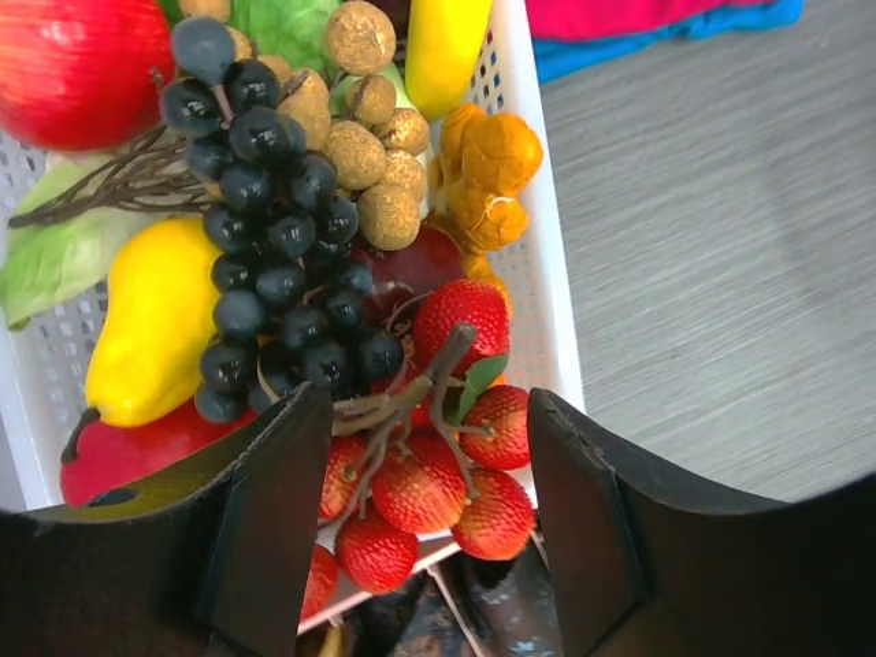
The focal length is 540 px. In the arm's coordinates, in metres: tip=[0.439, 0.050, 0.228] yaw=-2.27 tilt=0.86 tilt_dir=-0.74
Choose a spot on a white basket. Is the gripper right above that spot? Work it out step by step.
White basket: at (44, 359)
Going straight down, the gripper lands at: (424, 386)
Gap right in the picture ≈ -0.178 m
Gap up in the picture ≈ 0.003 m
Picture right, in the arm's axes = (cos(yaw), sin(yaw)) = (cos(-2.27), sin(-2.27)) = (-0.644, -0.765)
Picture up, in the arm's axes = (-sin(yaw), cos(yaw)) = (0.765, -0.644)
Move = gap right * picture right + gap up * picture up = -0.178 * (-0.644, -0.765) + 0.003 * (0.765, -0.644) = (0.117, 0.134) m
Goal = tip + move = (0.439, 0.050) + (0.117, 0.134) = (0.556, 0.184) m
Distance to move = sqrt(0.117^2 + 0.134^2) = 0.178 m
Lined up (within 0.02 m)? 0.178 >= 0.02, so no
